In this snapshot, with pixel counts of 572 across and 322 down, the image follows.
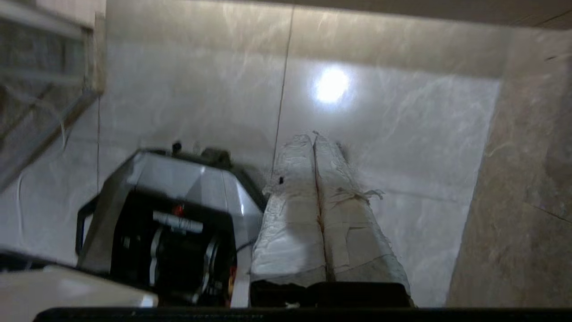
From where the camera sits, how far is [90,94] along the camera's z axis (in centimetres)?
87.1

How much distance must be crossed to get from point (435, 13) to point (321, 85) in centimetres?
33.2

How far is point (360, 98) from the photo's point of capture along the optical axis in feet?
2.556

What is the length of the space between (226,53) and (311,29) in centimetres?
24.8

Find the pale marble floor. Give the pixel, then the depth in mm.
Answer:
[402, 134], 777 mm

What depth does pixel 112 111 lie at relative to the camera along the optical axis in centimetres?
90.5

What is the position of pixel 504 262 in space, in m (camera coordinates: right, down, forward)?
(0.478, 0.221, 0.614)

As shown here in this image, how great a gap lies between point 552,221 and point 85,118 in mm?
1231

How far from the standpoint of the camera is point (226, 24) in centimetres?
80.5

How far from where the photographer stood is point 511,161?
63.7 centimetres

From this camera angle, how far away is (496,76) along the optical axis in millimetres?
718

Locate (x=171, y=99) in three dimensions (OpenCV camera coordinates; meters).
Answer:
(-0.349, -0.189, 0.868)

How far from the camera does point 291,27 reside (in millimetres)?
777

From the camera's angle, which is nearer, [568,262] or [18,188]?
[568,262]

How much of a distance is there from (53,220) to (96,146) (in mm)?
337

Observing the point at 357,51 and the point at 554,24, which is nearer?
the point at 554,24

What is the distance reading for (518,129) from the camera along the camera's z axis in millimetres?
629
